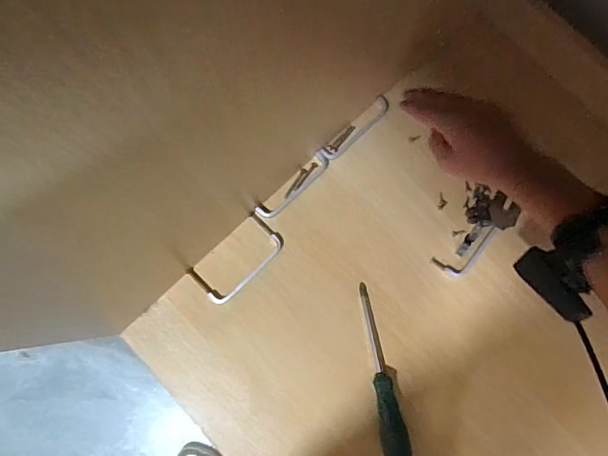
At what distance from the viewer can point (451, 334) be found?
0.52 meters

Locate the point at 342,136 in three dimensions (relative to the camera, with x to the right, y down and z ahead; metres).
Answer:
(0.046, -0.108, 0.559)

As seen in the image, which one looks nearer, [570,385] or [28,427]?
[570,385]

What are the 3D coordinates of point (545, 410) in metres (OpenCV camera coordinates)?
(0.262, 0.199, 0.511)

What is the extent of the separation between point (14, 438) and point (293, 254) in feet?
3.64

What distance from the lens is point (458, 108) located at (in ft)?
1.59

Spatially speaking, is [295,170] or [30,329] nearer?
[30,329]

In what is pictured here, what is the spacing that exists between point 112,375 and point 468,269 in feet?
3.32

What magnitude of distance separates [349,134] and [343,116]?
0.076ft

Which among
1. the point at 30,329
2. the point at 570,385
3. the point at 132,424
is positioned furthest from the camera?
the point at 132,424

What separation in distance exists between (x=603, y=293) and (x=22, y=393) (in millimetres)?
1345

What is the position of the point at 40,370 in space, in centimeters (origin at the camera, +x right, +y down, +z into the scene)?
(-68.7, 37.2, 122.9)

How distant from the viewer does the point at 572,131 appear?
581 millimetres

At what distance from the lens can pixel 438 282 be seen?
531 millimetres

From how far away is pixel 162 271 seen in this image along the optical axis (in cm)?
54.6

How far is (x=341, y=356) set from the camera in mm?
518

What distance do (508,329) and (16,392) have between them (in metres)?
1.24

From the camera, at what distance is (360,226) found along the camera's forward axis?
1.781 feet

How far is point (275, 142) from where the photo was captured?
0.56 metres

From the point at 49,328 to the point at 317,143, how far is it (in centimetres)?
34.8

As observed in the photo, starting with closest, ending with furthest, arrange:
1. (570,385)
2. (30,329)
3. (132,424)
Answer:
1. (30,329)
2. (570,385)
3. (132,424)

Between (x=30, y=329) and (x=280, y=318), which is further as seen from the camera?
(x=280, y=318)

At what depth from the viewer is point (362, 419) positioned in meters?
0.50
